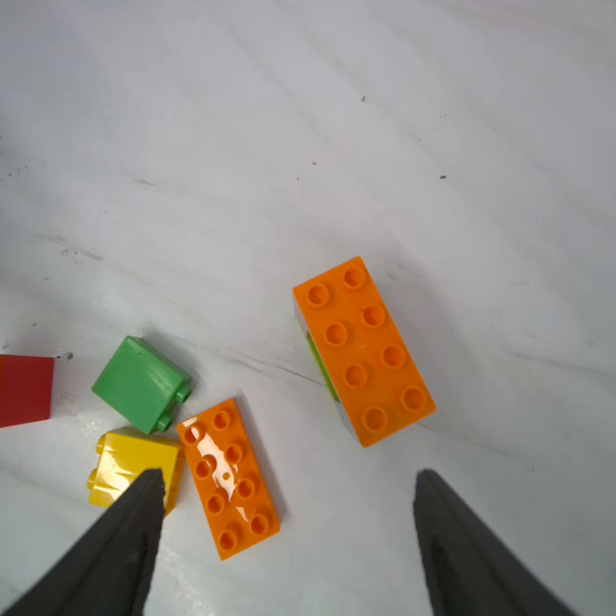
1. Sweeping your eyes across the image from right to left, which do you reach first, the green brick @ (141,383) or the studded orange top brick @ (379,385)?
the studded orange top brick
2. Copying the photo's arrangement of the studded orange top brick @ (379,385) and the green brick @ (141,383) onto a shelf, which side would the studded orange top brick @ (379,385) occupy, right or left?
right
